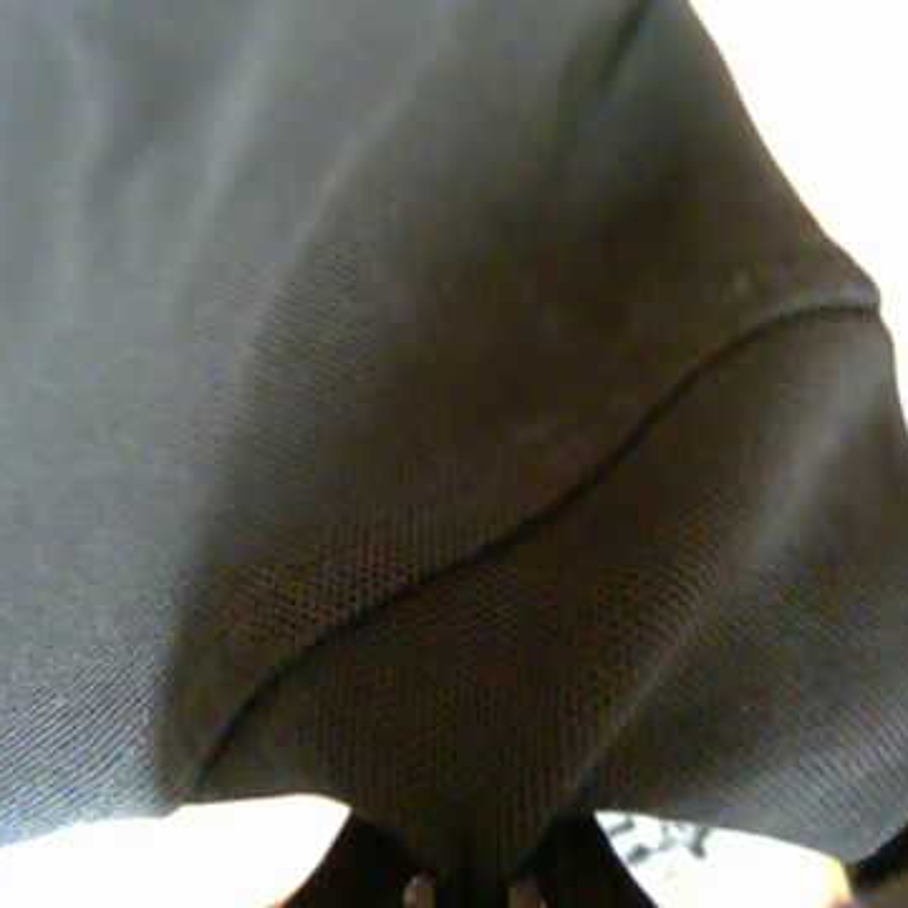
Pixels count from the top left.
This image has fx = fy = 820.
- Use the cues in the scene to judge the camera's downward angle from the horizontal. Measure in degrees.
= 64
